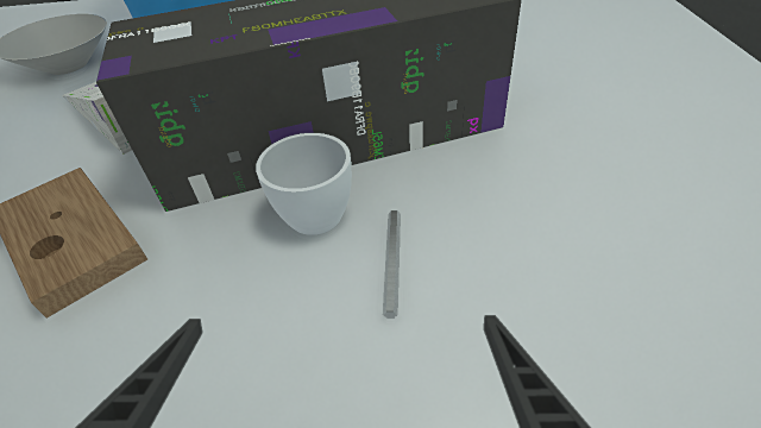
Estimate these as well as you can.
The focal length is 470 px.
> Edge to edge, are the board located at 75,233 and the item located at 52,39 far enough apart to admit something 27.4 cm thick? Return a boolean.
false
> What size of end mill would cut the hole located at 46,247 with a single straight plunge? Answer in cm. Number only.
1.9
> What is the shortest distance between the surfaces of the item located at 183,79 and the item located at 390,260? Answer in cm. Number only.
6.1
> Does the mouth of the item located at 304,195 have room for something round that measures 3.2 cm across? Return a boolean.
true
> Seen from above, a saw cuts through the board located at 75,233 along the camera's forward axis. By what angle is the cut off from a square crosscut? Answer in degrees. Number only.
47
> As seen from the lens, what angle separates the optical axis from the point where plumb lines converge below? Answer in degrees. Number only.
46
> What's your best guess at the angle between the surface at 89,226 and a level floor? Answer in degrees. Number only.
0
